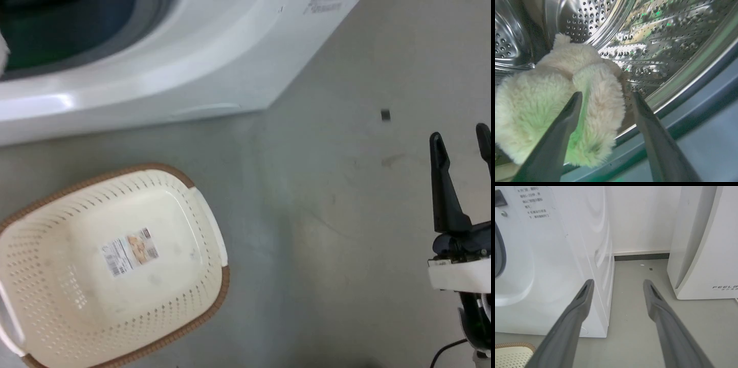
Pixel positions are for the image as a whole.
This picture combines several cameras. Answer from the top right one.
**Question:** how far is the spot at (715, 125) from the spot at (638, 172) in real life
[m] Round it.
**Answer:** 0.09m

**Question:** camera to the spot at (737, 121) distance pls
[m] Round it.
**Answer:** 0.11m

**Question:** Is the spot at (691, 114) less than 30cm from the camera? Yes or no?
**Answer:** Yes

